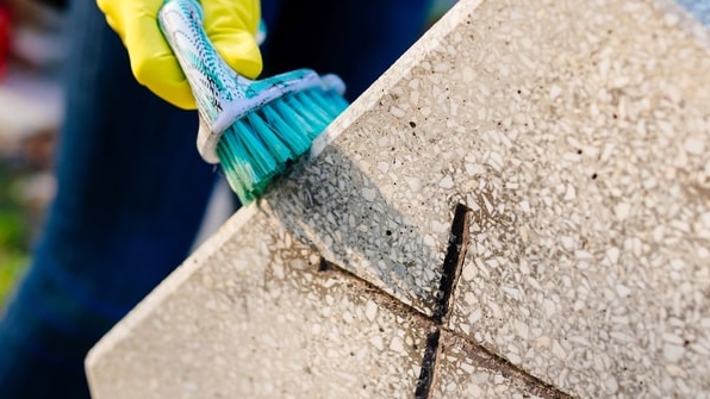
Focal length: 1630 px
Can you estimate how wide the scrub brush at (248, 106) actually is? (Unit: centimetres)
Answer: About 7.8 cm.
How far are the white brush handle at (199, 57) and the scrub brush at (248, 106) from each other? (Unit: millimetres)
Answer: About 39 mm.
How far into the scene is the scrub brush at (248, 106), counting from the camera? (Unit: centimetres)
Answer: About 91.0 cm.
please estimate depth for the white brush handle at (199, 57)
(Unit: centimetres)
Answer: About 91.4 cm.
